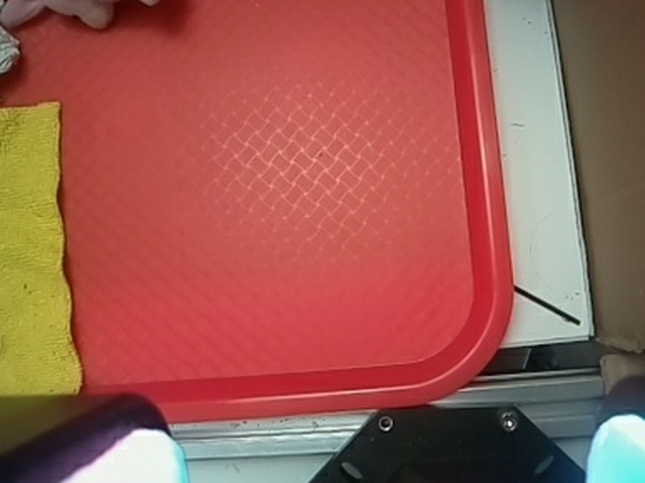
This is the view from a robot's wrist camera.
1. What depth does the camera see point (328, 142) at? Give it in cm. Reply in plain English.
Looking through the camera, point (328, 142) is about 29 cm away.
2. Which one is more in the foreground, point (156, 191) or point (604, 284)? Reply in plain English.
Between point (156, 191) and point (604, 284), the one that comes first in depth is point (604, 284).
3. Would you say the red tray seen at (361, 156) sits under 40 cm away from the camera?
yes
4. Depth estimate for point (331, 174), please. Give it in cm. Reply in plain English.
The distance from the camera to point (331, 174) is 29 cm.
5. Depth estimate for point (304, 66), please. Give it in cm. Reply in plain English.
Point (304, 66) lies at roughly 30 cm from the camera.
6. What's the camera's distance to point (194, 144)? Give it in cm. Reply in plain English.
The range from the camera to point (194, 144) is 30 cm.
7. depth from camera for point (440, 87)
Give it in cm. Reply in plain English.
From the lens, point (440, 87) is about 29 cm away.
